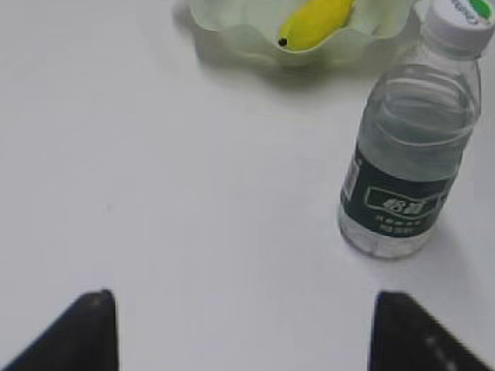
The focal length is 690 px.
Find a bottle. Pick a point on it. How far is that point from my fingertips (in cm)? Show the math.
Where the fingertips would meet: pixel (242, 359), depth ≈ 12.0 cm
Bottle: pixel (421, 111), depth ≈ 34.5 cm
Ahead = object depth − fingertip depth = 34.5 − 12.0 = 22.5 cm
Right of the fingertips ≈ 9.4 cm
Down from the fingertips ≈ -5.7 cm
Total distance = √(ahead² + right² + down²) = √(22.5² + 9.4² + (-5.7)²) = 25.0 cm
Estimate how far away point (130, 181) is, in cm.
46.7
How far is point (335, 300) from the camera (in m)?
0.41
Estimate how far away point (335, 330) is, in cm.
39.5
